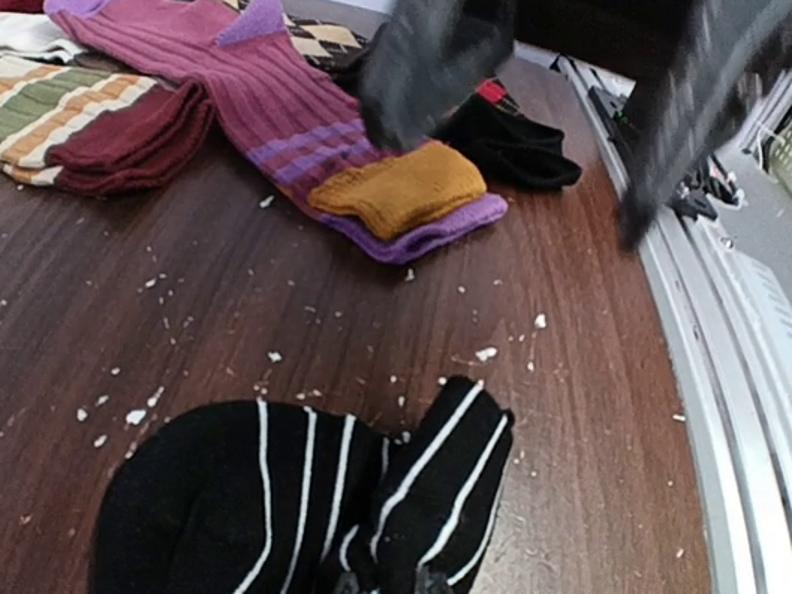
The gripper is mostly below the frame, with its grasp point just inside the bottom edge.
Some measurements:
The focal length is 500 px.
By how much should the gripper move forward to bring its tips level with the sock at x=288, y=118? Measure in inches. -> Roughly 6.9 in
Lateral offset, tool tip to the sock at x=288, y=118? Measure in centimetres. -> 4.9 cm left
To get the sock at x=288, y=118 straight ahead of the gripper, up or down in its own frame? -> Up
